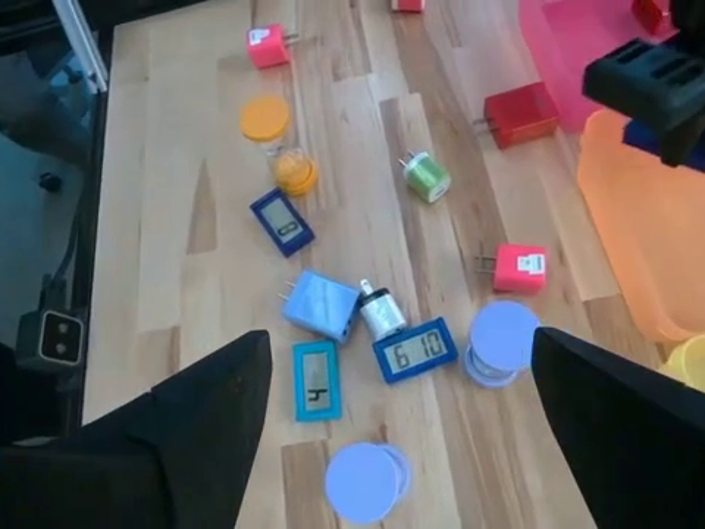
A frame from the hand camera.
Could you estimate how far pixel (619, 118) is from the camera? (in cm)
39.4 cm
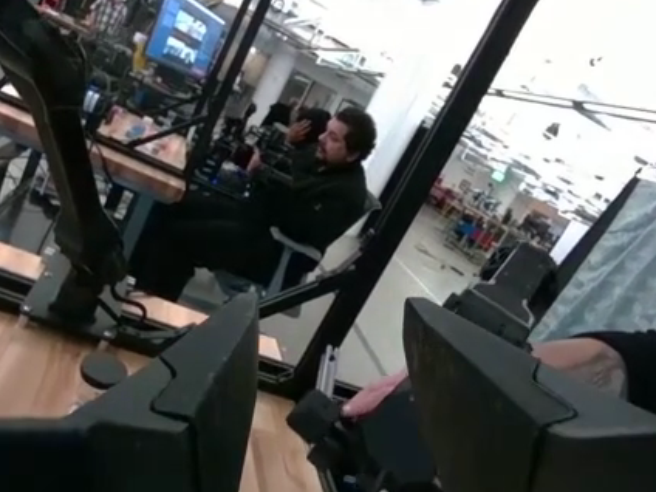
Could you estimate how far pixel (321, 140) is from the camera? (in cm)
214.5 cm
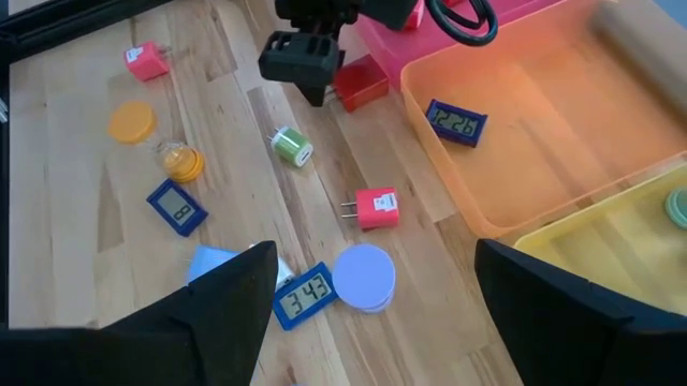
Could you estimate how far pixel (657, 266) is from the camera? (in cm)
30.7 cm
